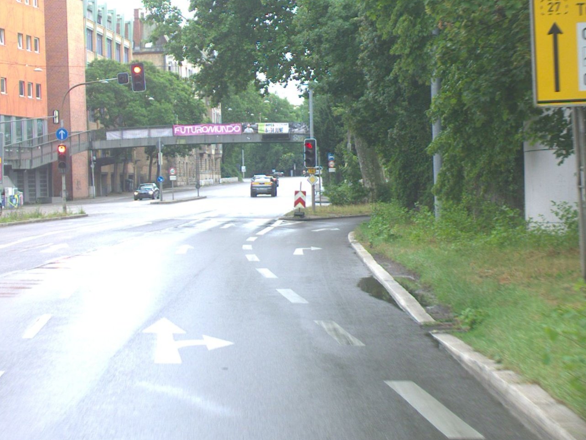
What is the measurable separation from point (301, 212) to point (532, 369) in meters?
56.2

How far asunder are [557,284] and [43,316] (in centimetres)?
608

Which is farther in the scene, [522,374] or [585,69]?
[585,69]

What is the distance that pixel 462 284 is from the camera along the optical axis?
21.8 meters

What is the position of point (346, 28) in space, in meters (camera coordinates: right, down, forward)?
(1.75, -6.21, 50.99)

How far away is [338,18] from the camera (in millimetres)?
51906

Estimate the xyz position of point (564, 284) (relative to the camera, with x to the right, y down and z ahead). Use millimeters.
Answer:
(3219, 758, 18556)

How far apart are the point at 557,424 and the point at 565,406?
1.64 ft

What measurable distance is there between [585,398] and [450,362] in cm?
383

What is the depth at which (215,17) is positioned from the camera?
79.9 m

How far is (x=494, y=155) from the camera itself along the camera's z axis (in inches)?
1476

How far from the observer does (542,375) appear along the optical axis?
1187 centimetres

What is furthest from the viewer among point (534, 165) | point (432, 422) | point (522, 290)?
point (534, 165)

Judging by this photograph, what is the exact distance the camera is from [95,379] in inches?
492

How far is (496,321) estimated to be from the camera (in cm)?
1721

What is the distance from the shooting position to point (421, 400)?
39.0ft

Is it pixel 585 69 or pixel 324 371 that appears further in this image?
pixel 585 69

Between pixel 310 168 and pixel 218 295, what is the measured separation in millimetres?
46141

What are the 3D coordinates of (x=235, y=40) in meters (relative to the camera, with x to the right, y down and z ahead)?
(-2.86, -8.81, 77.45)

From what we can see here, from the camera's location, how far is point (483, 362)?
555 inches

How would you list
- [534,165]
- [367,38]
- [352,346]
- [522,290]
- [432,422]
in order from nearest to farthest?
[432,422] → [352,346] → [522,290] → [534,165] → [367,38]

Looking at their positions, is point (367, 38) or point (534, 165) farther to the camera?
point (367, 38)

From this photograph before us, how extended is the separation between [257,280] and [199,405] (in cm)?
1485
